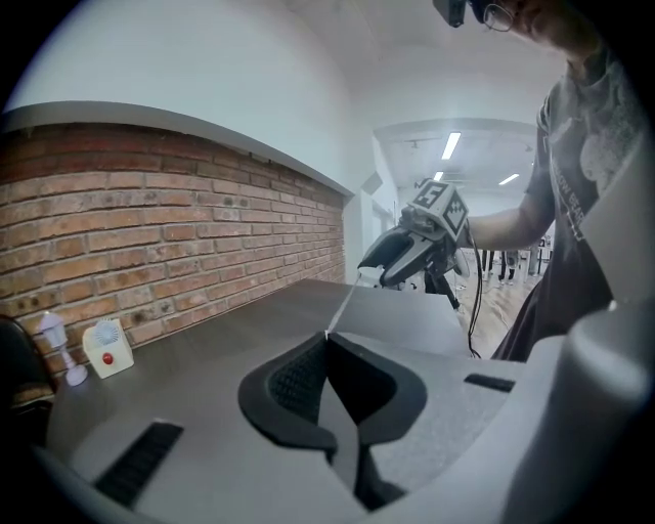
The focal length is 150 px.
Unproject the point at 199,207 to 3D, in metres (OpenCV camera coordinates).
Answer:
(-0.465, -0.192, 0.453)

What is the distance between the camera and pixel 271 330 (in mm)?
460

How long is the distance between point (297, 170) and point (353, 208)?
2.583 feet

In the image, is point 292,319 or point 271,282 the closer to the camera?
point 292,319

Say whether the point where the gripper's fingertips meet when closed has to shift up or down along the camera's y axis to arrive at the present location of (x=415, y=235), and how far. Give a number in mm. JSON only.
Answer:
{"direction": "up", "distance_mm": 93}

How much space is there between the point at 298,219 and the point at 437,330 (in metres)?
0.901

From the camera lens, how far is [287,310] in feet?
1.948

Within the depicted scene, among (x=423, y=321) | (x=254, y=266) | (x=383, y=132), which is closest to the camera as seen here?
(x=423, y=321)

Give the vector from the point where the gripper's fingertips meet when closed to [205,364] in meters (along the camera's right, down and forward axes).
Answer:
(-0.313, 0.210, 0.173)

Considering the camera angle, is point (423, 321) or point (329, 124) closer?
point (423, 321)

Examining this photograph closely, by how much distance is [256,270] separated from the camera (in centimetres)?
69.4

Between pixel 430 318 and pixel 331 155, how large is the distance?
1.182 m

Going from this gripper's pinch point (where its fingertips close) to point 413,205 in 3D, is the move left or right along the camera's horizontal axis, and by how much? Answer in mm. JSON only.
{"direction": "right", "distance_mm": 142}

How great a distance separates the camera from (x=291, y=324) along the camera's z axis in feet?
1.611

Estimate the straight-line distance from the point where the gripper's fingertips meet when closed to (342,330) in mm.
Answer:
392

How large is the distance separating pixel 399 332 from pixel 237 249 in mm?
687

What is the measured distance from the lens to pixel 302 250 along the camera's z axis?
3.279ft

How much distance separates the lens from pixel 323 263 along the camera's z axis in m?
1.243

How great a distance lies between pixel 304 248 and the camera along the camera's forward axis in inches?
40.03

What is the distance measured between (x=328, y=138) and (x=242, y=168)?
28.85 inches

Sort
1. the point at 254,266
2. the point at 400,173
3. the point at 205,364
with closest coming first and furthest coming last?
the point at 205,364 < the point at 254,266 < the point at 400,173

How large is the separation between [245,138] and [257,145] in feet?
0.233

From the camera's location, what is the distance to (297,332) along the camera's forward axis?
453mm

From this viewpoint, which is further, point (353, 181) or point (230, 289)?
point (353, 181)

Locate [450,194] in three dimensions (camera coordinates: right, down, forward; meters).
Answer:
(0.180, -0.094, 0.180)

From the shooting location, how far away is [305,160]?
30.24 inches

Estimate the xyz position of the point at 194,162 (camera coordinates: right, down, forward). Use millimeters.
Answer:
(-485, -360, 408)
